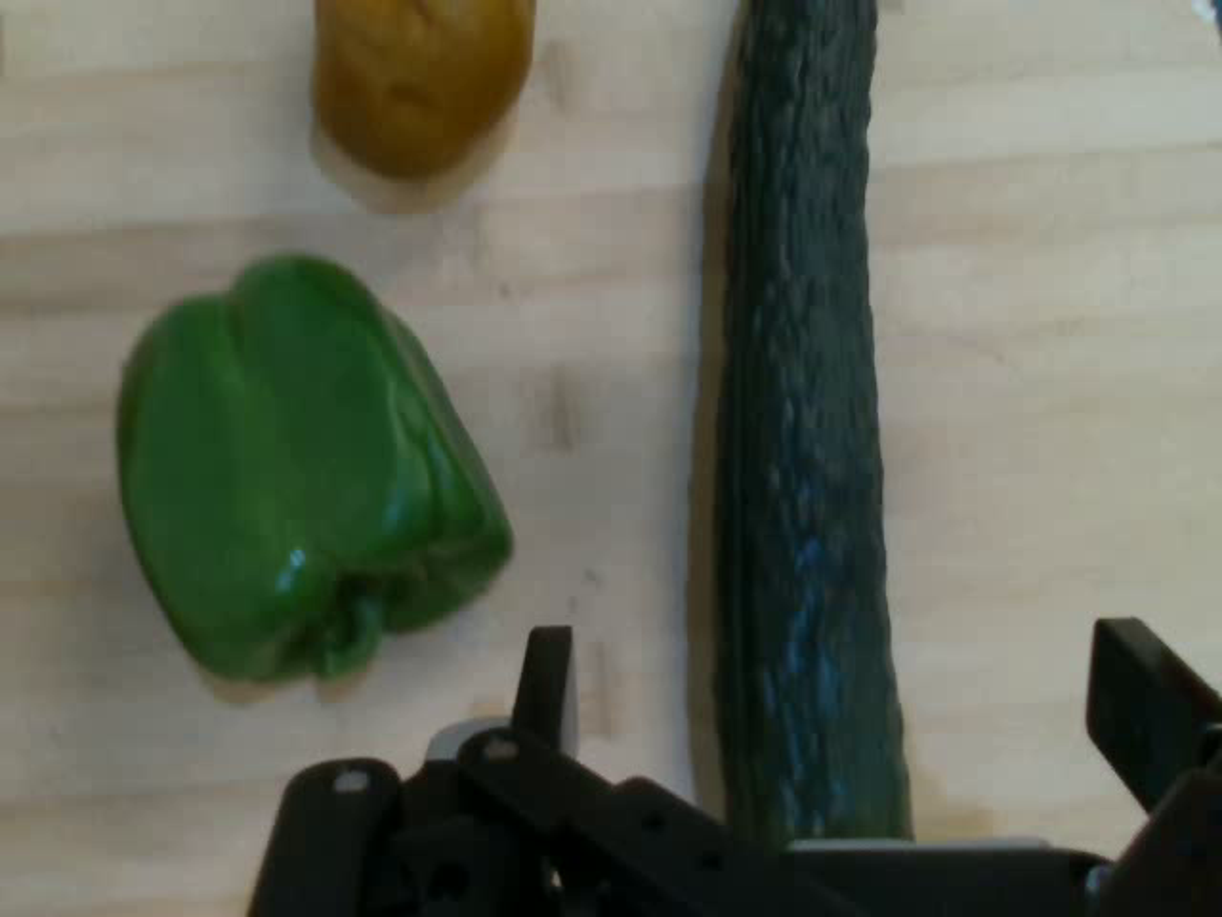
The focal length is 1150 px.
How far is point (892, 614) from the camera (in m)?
0.277
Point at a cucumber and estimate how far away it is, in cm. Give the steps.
Location: (808, 698)
Endpoints: (718, 425), (876, 418)
Size in the image = √((876 - 718)² + (425 - 418)²) = 158 px
Real size ≈ 3.5 cm
Depth = focal length · real size / size in the image = 1150 · 3.5 / 158 = 25.5 cm
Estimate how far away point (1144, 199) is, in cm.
31.5
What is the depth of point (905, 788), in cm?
23.6
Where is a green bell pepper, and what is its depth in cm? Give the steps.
Location: (312, 507)
Endpoints: (201, 299), (377, 642)
Size in the image = √((377 - 201)² + (642 - 299)²) = 386 px
Real size ≈ 7.9 cm
Depth = focal length · real size / size in the image = 1150 · 7.9 / 386 = 23.5 cm
